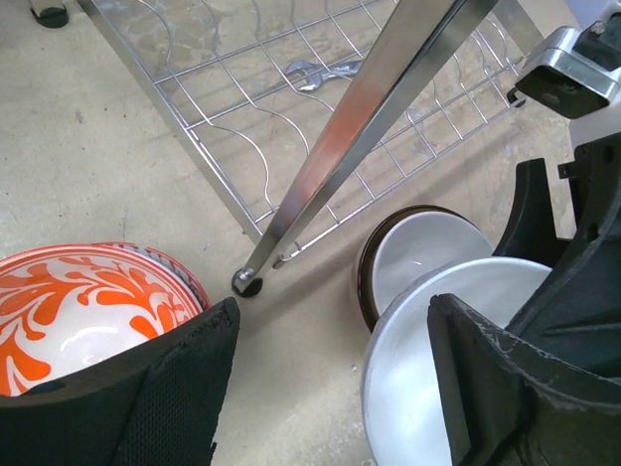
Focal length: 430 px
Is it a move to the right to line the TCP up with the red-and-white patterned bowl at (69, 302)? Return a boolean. False
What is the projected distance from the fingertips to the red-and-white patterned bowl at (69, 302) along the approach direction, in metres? Approximately 0.040m
